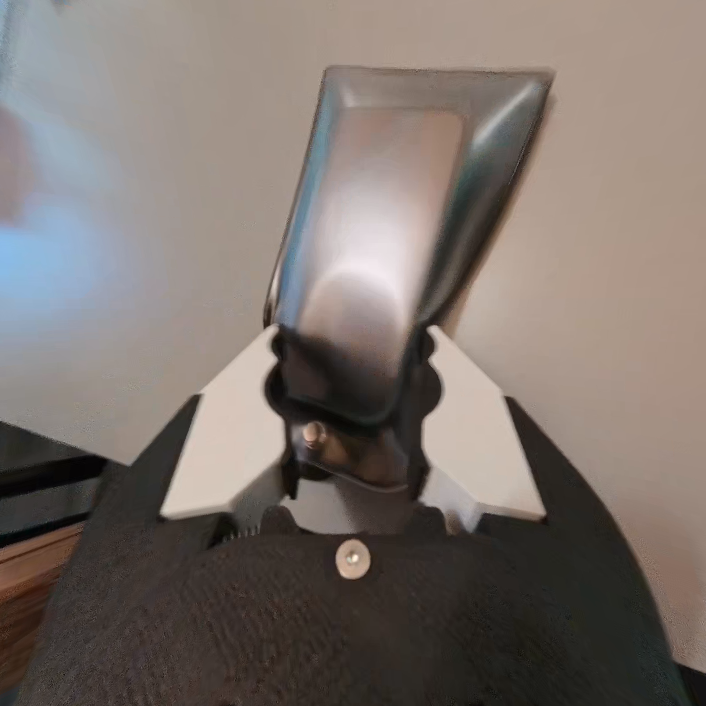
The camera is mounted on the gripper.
Prompt: Find out if the spot at column 499, row 241 is farther than 20 centimeters from the camera
Yes or no?
Response: No.

Prompt: So how far away from us is the spot at column 142, row 53 in this picture?
Response: The camera is separated from the spot at column 142, row 53 by 30.1 centimeters.

Prompt: From this vantage point, how far off is the spot at column 445, row 110?
Response: The camera's distance to the spot at column 445, row 110 comes out to 13.8 centimeters.

Prompt: Compared with the spot at column 157, row 391, is the spot at column 324, row 656 farther from the camera? Yes or no?
Response: No.

Prompt: Estimate, in the real 3D scene, the distance from the spot at column 74, row 373 to the spot at column 381, row 25.
Response: Taking depth into account, the spot at column 74, row 373 and the spot at column 381, row 25 are 38.2 centimeters apart.

Prompt: Which is farther from the spot the photo was taken from, the spot at column 74, row 373 or the spot at column 381, row 25?
Response: When the spot at column 74, row 373 and the spot at column 381, row 25 are compared by camera distance, the farther is the spot at column 74, row 373.

